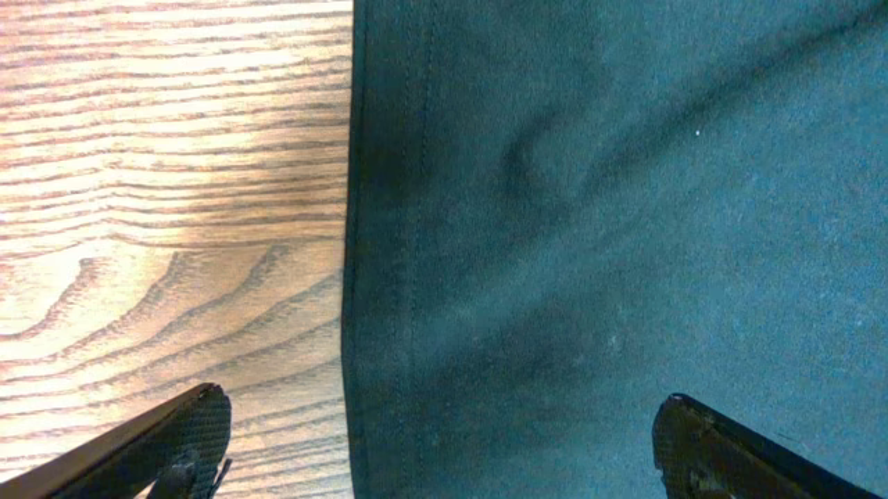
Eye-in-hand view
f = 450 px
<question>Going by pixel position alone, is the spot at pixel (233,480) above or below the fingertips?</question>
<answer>In the frame, the spot at pixel (233,480) is below the fingertips.</answer>
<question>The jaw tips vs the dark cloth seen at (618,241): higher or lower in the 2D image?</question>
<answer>In the 2D image, the jaw tips appear lower than the dark cloth seen at (618,241).</answer>
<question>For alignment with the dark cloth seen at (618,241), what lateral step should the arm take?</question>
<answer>The sideways correction needed to align the end effector with the dark cloth seen at (618,241) is 5.4 cm right.</answer>
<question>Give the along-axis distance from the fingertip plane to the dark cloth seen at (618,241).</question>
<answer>Depth-wise, along the approach, the dark cloth seen at (618,241) lies in front of the fingers by 5.5 cm.</answer>
